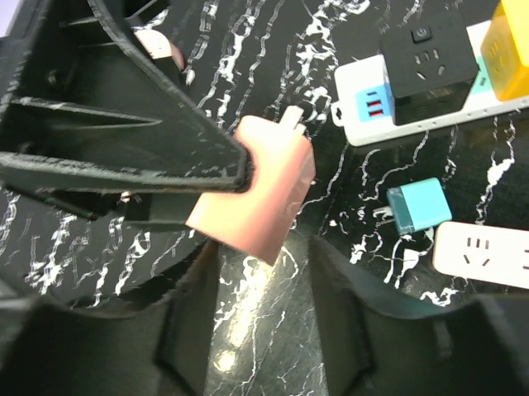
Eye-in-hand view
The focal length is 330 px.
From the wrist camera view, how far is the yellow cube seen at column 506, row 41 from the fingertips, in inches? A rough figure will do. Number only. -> 9
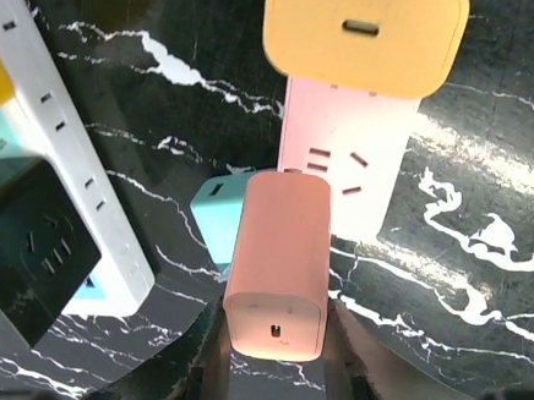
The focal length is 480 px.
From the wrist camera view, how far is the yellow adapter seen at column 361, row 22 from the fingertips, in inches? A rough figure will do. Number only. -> 3
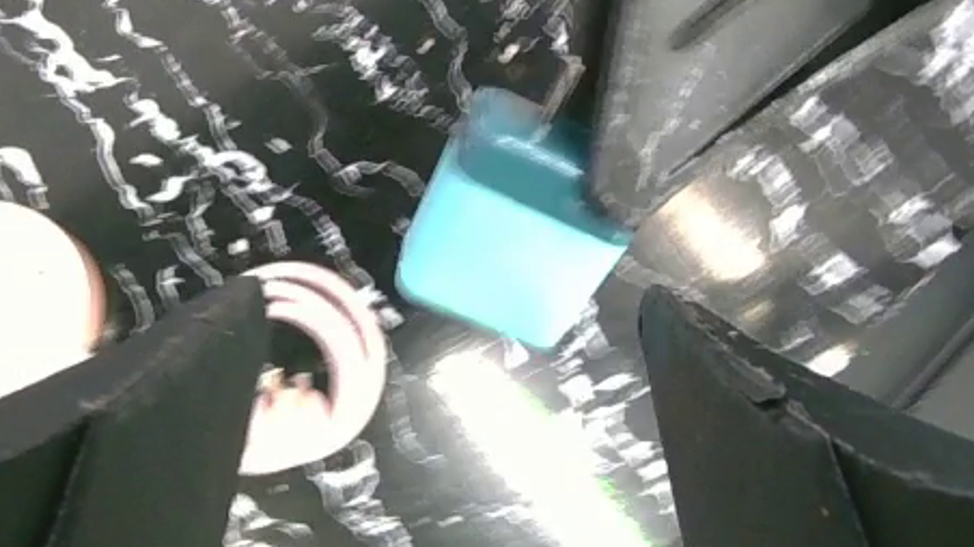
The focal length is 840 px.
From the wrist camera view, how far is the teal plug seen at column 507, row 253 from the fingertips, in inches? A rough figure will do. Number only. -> 1
